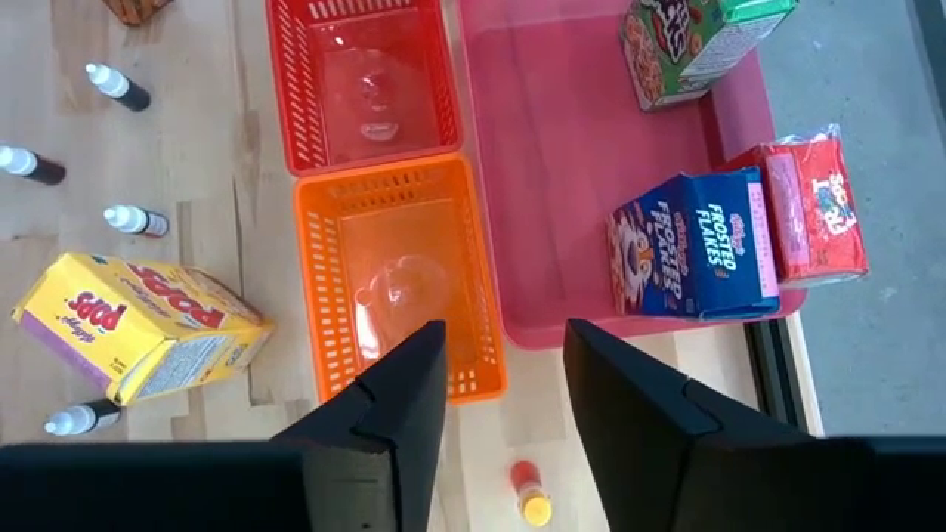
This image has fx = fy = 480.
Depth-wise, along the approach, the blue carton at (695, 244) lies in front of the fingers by 12.0 centimeters.
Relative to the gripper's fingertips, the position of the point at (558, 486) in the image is lower.
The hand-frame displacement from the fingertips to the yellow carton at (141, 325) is 16.6 centimeters to the left, 5.0 centimeters down and 10.4 centimeters forward.
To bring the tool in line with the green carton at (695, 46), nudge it right.
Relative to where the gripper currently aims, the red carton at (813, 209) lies 15.1 centimeters to the right and 0.1 centimeters up.
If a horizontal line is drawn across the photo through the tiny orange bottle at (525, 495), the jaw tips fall above it.
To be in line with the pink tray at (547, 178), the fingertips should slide 4.5 centimeters to the right.
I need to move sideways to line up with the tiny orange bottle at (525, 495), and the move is 2.1 centimeters to the right.
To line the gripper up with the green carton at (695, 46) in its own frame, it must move 7.7 centimeters up.
